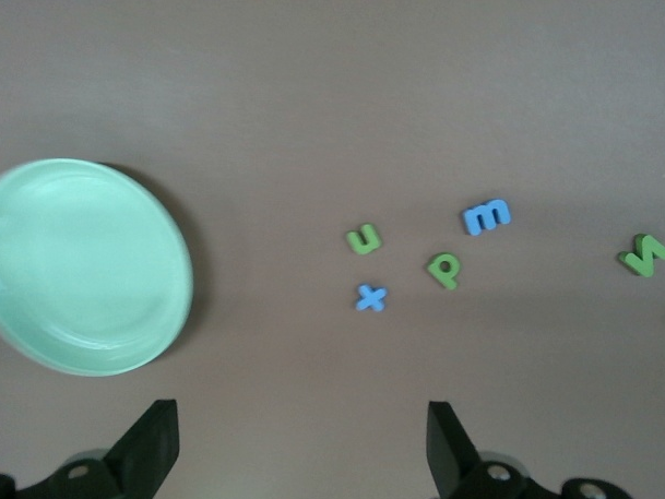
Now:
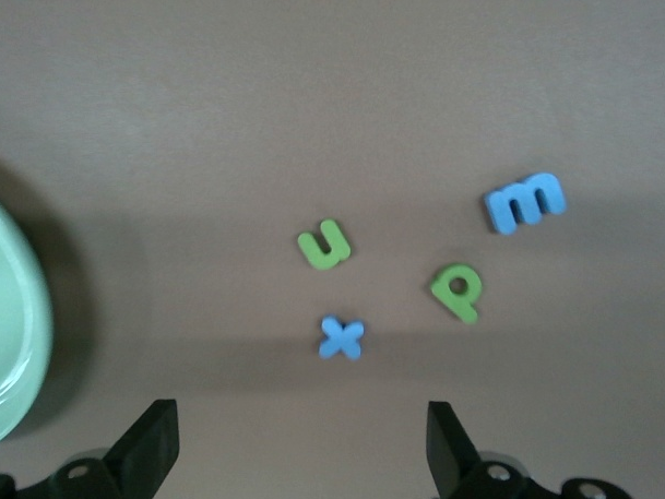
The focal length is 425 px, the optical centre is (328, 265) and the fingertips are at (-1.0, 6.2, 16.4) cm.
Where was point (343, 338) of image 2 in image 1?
[372, 298]
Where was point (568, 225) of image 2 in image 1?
[512, 230]
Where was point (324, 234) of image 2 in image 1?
[364, 232]
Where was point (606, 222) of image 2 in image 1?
[535, 229]
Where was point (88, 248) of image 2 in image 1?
[210, 236]
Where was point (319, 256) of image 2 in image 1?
[360, 245]
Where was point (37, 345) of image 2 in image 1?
[180, 300]
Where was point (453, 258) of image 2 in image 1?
[442, 249]
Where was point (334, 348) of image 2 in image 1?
[366, 305]
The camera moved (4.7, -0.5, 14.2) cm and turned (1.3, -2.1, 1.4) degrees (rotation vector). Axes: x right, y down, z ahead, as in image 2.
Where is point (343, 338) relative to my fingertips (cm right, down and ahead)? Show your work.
Same point in image 1: (372, 298)
Lens distortion: small
Corrected for the turn = (372, 298) rotated by (-1.3, 2.1, -1.4) degrees = (389, 307)
Shift in x = 389 - 343 = 46 px
Pixels from centre = 389 - 328 = 61 px
Depth = (focal length × move right - pixels from centre × move ahead) / shift = (425 × 4.7 - 61 × 14.2) / 46 = (1997.5 - 866.2) / 46 = 1131.3 / 46 = 24.6 cm
Right of the camera = (x - centre x) × depth / focal length = (343 - 328) × 24.6 / 425 = 0.9 cm
Down from the camera = (y - centre y) × depth / focal length = (338 - 265) × 24.6 / 425 = 4.2 cm
Offset = (right, down, depth) - fingertips = (0.9, 4.2, 24.6) - (-1.0, 6.2, 16.4) = (1.9, -2.0, 8.2) cm
Would the fingertips close on that exact spot? no
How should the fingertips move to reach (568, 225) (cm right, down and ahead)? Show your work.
Same point in image 1: (512, 230)
Lens distortion: small
Corrected for the turn = (512, 230) rotated by (-1.3, 2.1, -1.4) degrees = (530, 234)
Shift in x = 530 - 568 = -38 px
Pixels from centre = 530 - 328 = 202 px
Depth = (focal length × move right - pixels from centre × move ahead) / shift = (425 × 4.7 - 202 × 14.2) / (-38) = (1997.5 - 2868.4) / (-38) = -870.9 / (-38) = 22.9 cm
Right of the camera = (x - centre x) × depth / focal length = (568 - 328) × 22.9 / 425 = 12.9 cm
Down from the camera = (y - centre y) × depth / focal length = (225 - 265) × 22.9 / 425 = -2.2 cm
Offset = (right, down, depth) - fingertips = (12.9, -2.2, 22.9) - (-1.0, 6.2, 16.4) = (13.9, -8.4, 6.5) cm
Would the fingertips close on that exact spot? no
